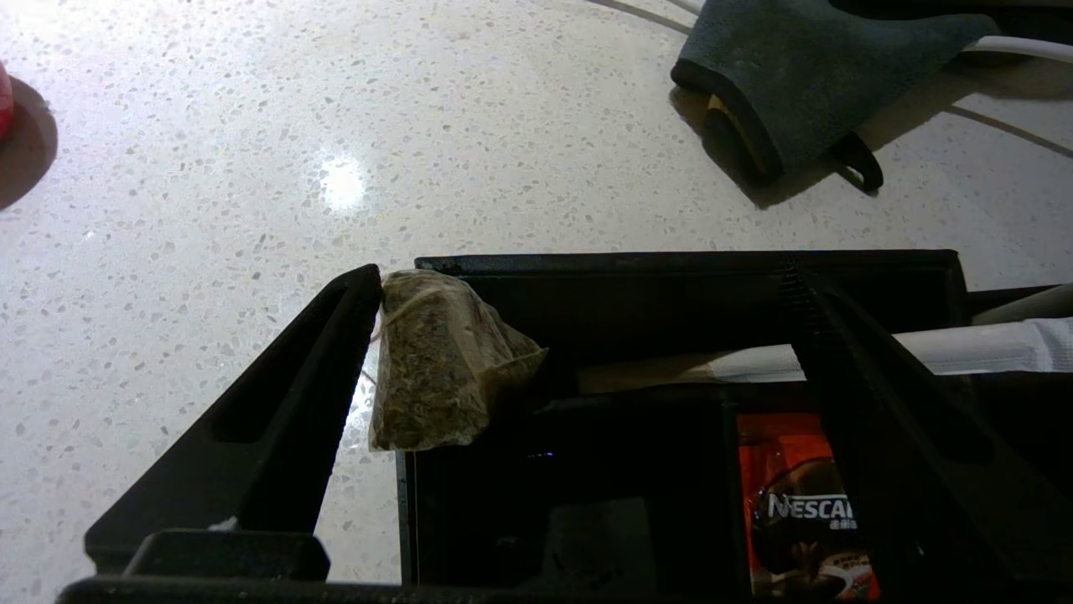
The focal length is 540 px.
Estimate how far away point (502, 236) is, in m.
0.248
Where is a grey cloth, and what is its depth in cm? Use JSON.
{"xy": [806, 65], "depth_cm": 26.5}
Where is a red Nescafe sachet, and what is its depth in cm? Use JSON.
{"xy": [810, 564], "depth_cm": 17.0}
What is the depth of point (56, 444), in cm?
19.1
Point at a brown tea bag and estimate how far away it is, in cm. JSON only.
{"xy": [459, 361], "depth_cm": 11.3}
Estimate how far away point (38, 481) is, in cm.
18.7
